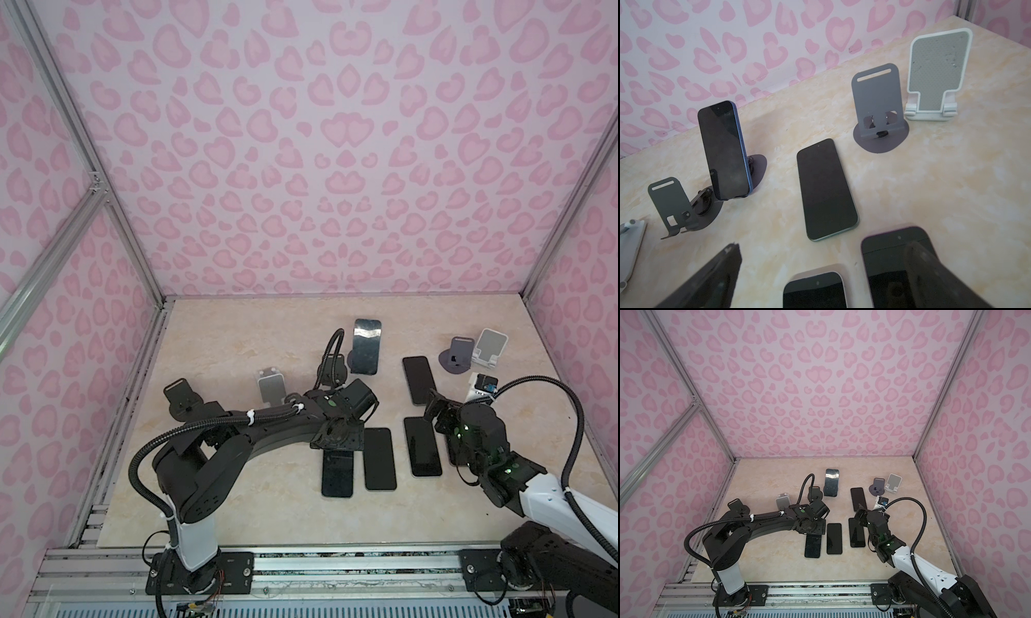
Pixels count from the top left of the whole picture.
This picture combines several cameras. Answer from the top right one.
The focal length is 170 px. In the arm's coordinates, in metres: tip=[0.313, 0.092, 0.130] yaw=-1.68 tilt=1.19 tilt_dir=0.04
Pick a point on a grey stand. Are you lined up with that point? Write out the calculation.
Grey stand: pixel (876, 106)
Where the gripper would land if lowered straight down: (860, 280)
Gap right in the picture ≈ 0.060 m
Gap up in the picture ≈ 0.171 m
Picture right, in the arm's axes = (cos(yaw), sin(yaw)) = (cos(-1.68), sin(-1.68)) = (-0.109, -0.994)
Picture up, in the arm's axes = (-sin(yaw), cos(yaw)) = (0.994, -0.109)
Move = gap right * picture right + gap up * picture up = 0.060 * (-0.109, -0.994) + 0.171 * (0.994, -0.109) = (0.163, -0.078) m
Goal = tip + move = (0.313, 0.092) + (0.163, -0.078) = (0.476, 0.014) m
Length of the move = sqrt(0.163^2 + (-0.078)^2) = 0.181 m
Lined up (within 0.02 m)? 0.181 >= 0.02, so no
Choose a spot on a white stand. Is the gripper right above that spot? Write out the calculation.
White stand: pixel (939, 72)
Where the gripper would land if lowered straight down: (860, 280)
Gap right in the picture ≈ 0.150 m
Gap up in the picture ≈ 0.205 m
Picture right, in the arm's axes = (cos(yaw), sin(yaw)) = (cos(-1.68), sin(-1.68)) = (-0.109, -0.994)
Picture up, in the arm's axes = (-sin(yaw), cos(yaw)) = (0.994, -0.109)
Move = gap right * picture right + gap up * picture up = 0.150 * (-0.109, -0.994) + 0.205 * (0.994, -0.109) = (0.187, -0.171) m
Goal = tip + move = (0.313, 0.092) + (0.187, -0.171) = (0.500, -0.079) m
Length of the move = sqrt(0.187^2 + (-0.171)^2) = 0.253 m
Lined up (within 0.02 m)? 0.253 >= 0.02, so no
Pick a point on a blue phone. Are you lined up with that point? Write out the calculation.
Blue phone: pixel (724, 152)
Where the gripper would land if lowered straight down: (860, 280)
Gap right in the picture ≈ -0.183 m
Gap up in the picture ≈ 0.164 m
Picture right, in the arm's axes = (cos(yaw), sin(yaw)) = (cos(-1.68), sin(-1.68)) = (-0.109, -0.994)
Picture up, in the arm's axes = (-sin(yaw), cos(yaw)) = (0.994, -0.109)
Move = gap right * picture right + gap up * picture up = -0.183 * (-0.109, -0.994) + 0.164 * (0.994, -0.109) = (0.183, 0.164) m
Goal = tip + move = (0.313, 0.092) + (0.183, 0.164) = (0.496, 0.256) m
Length of the move = sqrt(0.183^2 + 0.164^2) = 0.246 m
Lined up (within 0.02 m)? 0.246 >= 0.02, so no
